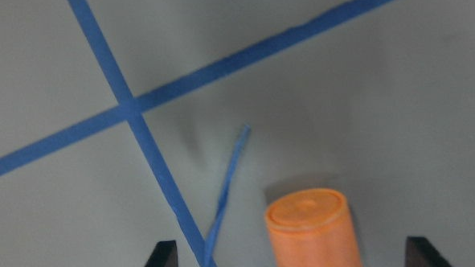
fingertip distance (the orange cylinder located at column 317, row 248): 3 cm
